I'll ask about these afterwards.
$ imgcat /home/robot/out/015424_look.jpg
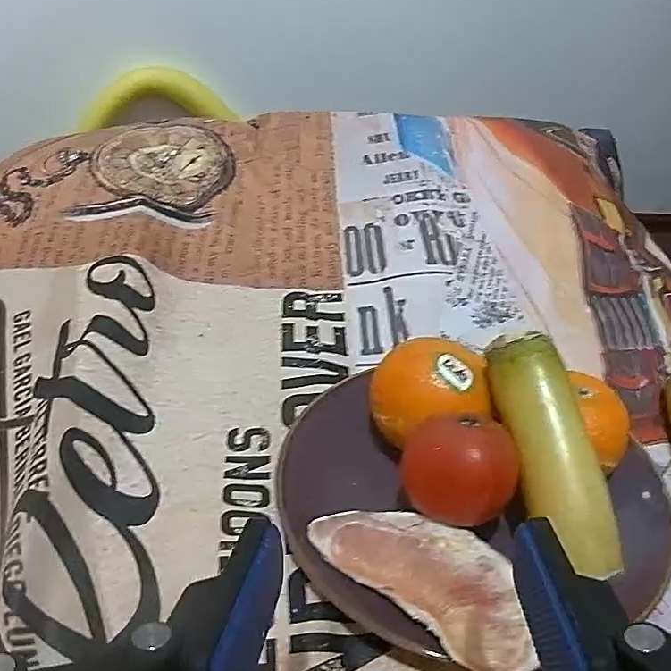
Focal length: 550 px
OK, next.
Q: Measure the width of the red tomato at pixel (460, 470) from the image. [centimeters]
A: 5 centimetres.
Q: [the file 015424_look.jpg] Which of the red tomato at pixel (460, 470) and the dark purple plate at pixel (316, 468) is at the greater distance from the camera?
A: The dark purple plate.
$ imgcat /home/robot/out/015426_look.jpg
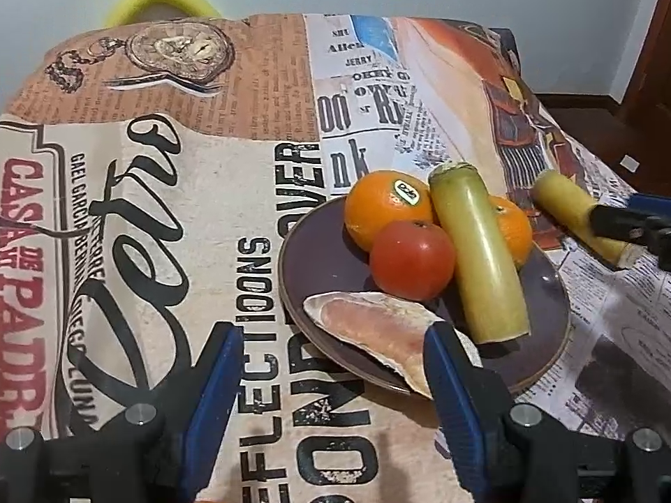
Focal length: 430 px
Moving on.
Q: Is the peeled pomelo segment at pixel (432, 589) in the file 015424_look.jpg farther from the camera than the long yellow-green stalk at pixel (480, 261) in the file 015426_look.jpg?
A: No.
